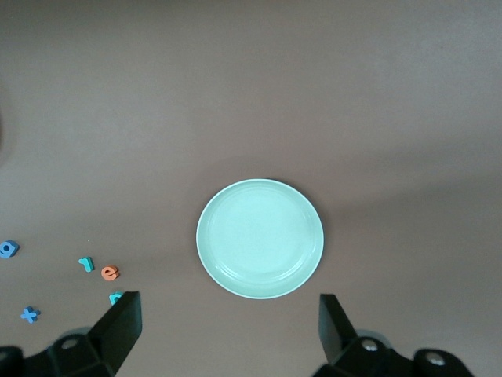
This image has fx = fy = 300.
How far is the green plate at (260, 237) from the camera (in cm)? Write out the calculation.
Physical size ≈ 19.7 cm
Opposite edges: (197, 239), (323, 239)
Size in the image = 323 - 197 = 126 px
Depth = focal length * physical size / size in the image = 300 * 19.7 / 126 = 46.9 cm
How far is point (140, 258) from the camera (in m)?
0.52
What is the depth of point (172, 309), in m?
0.53
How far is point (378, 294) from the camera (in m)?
0.50
